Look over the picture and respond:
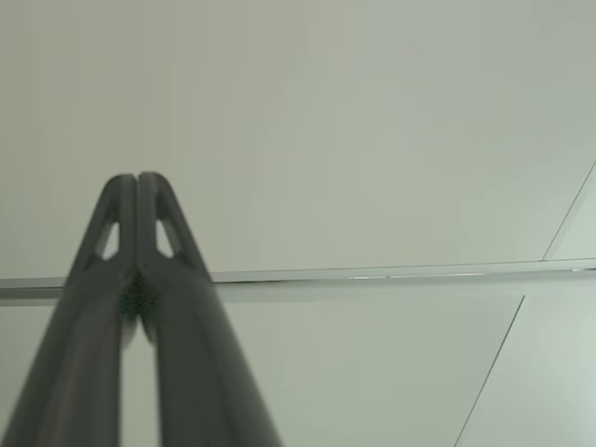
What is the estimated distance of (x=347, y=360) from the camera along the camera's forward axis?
114.4 centimetres

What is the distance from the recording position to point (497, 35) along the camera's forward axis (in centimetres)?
75.2

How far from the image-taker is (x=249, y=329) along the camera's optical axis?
40.29 inches

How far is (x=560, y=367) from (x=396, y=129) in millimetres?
701

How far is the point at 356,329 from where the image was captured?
1.085 metres

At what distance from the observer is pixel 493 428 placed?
4.487ft

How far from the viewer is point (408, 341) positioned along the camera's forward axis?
1.138 meters

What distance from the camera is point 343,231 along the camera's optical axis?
3.043ft

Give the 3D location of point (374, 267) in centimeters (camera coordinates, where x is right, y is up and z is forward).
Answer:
(12.6, -7.3, 99.9)

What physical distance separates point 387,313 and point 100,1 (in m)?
0.758

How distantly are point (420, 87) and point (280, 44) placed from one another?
0.214m

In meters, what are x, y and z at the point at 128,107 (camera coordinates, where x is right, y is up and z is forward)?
(-0.228, 0.158, 0.687)

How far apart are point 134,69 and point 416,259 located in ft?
1.967

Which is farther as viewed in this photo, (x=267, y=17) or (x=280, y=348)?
(x=280, y=348)

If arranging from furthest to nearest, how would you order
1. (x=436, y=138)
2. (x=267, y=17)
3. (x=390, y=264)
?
(x=390, y=264) → (x=436, y=138) → (x=267, y=17)

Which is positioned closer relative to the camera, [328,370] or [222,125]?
[222,125]

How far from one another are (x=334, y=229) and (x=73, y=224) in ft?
1.411

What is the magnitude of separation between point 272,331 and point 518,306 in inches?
17.29

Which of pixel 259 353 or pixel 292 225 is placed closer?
pixel 292 225

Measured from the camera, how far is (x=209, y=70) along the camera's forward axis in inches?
26.84

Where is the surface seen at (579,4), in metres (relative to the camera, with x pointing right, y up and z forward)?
(0.357, 0.285, 0.751)

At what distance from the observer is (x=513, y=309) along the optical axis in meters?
1.107

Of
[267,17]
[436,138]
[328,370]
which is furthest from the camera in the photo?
[328,370]
